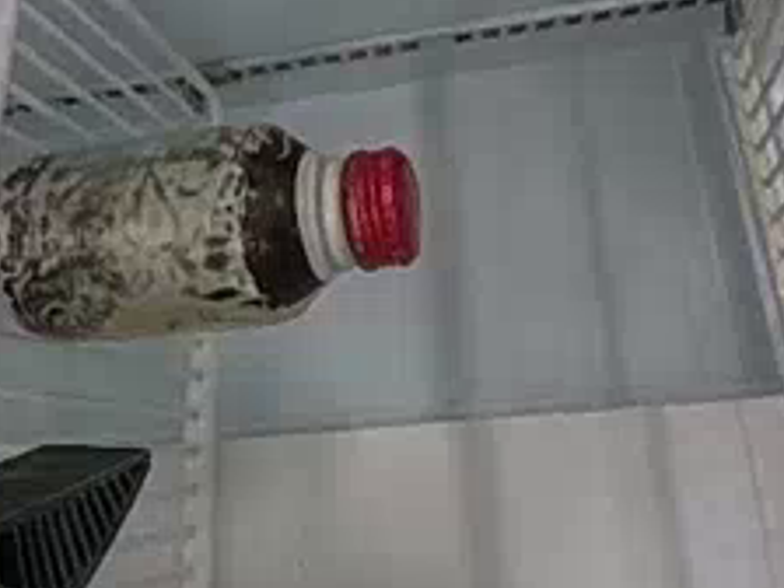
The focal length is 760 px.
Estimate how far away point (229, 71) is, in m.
0.409
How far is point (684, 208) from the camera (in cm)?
37.3
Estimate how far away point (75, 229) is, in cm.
22.5
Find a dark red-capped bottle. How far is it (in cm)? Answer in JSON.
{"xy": [148, 232], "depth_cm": 22.1}
